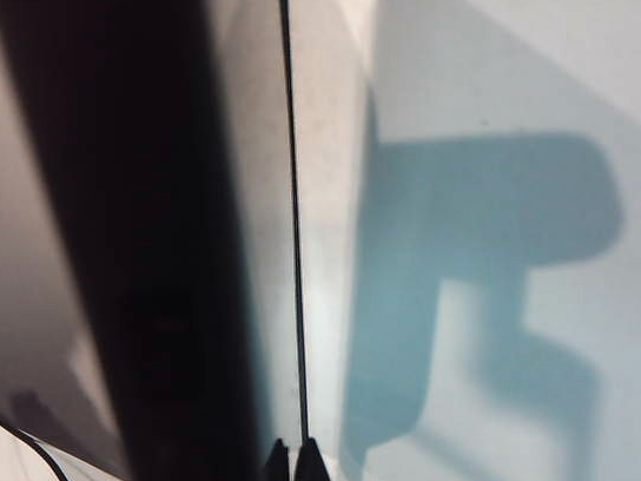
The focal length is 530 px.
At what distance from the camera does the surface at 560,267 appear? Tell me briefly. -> Around 107 mm.
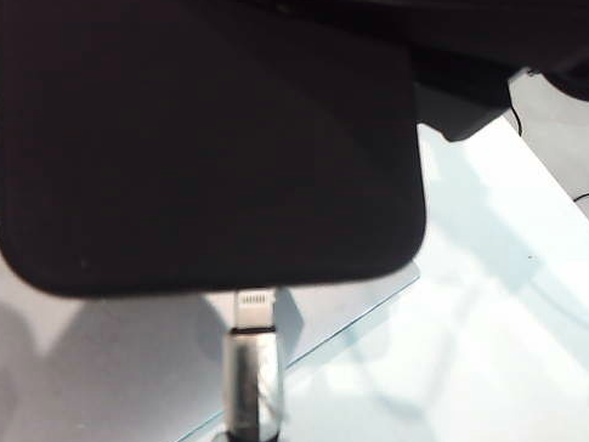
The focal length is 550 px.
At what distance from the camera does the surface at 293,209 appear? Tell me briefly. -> Around 100 mm.
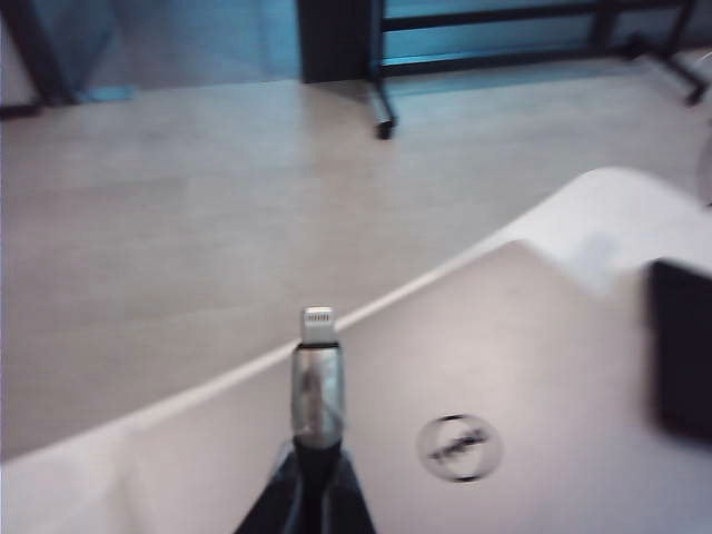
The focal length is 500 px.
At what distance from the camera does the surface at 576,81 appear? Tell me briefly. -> Around 2226 mm.
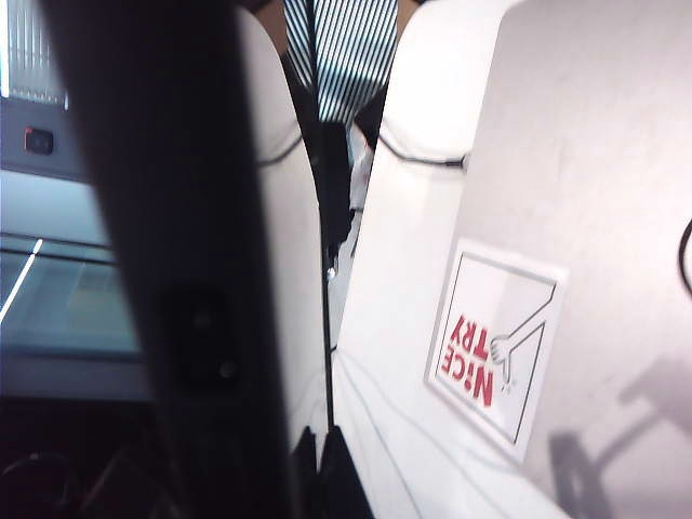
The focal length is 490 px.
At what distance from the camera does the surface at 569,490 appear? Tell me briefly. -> Around 199 mm.
